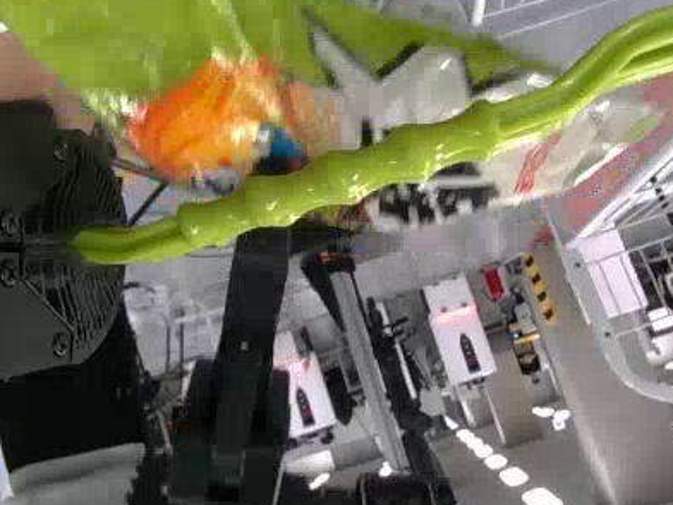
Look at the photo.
What's the range from the camera to the handle seen at (x=373, y=162)? Tell me briefly.
Answer: The camera sees the handle seen at (x=373, y=162) at a depth of 16.1cm.
Find the depth of the spot at pixel (x=129, y=244). Tell me briefly.
Answer: The camera sees the spot at pixel (x=129, y=244) at a depth of 18.4cm.
Let me check the distance from the spot at pixel (x=337, y=47) to the handle seen at (x=373, y=162). Tell me briefly.
Answer: Between the spot at pixel (x=337, y=47) and the handle seen at (x=373, y=162), the distance is 3.2cm.
